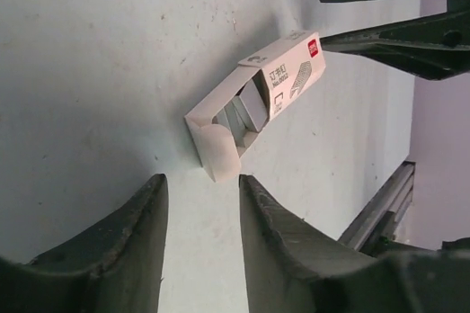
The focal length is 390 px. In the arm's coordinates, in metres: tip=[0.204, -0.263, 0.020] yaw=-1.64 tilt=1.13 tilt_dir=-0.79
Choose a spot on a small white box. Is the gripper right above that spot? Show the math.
Small white box: pixel (284, 67)
Where the gripper would land: (170, 177)
Error right in the picture ~ 0.061 m
Error up in the picture ~ 0.045 m
Picture right, in the arm's axes = (cos(yaw), sin(yaw)) = (cos(-1.64), sin(-1.64)) = (-0.069, -0.998)
Picture up, in the arm's axes = (-sin(yaw), cos(yaw)) = (0.998, -0.069)
Move = error right * picture right + error up * picture up = 0.061 * (-0.069, -0.998) + 0.045 * (0.998, -0.069) = (0.041, -0.064) m
Goal = tip + move = (0.204, -0.263) + (0.041, -0.064) = (0.245, -0.327) m
Distance to move = sqrt(0.041**2 + (-0.064)**2) = 0.076 m
Lined up (within 0.02 m)? 0.076 >= 0.02, so no
